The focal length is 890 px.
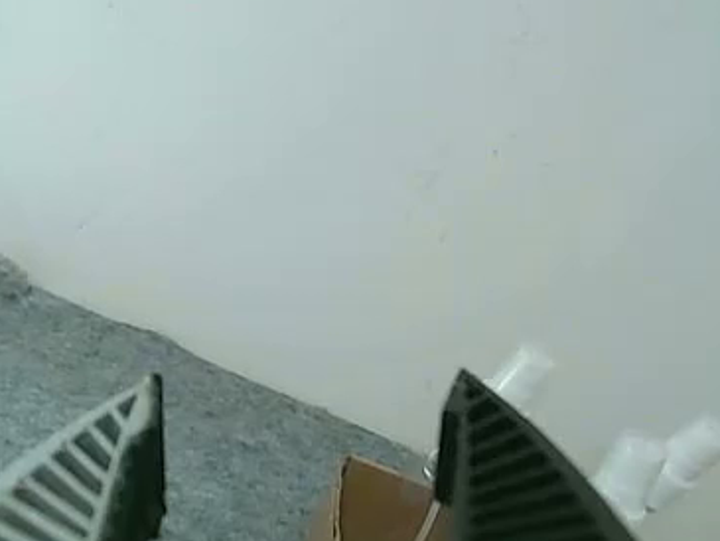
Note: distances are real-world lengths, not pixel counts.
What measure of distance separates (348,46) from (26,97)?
197mm

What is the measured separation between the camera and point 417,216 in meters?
0.510

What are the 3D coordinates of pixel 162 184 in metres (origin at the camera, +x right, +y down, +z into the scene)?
(-0.118, -0.052, 0.524)

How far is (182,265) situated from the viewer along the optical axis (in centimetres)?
54.5

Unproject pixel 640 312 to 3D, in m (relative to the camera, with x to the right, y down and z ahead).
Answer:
(0.154, 0.023, 0.516)

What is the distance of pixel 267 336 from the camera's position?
1.833 ft

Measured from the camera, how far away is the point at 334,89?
0.485m

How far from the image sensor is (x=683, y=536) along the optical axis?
579 millimetres

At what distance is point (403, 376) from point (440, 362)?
0.97 inches

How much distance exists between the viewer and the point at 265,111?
1.627 ft

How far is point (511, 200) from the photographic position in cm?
49.8

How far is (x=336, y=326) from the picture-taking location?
549mm

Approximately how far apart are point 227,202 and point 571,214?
7.62 inches

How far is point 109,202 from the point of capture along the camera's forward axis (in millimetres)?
533

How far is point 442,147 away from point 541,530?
408 millimetres

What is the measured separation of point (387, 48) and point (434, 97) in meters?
0.036

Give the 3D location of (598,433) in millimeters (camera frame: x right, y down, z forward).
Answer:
(143, 98, 559)

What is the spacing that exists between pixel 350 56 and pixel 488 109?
0.078 m
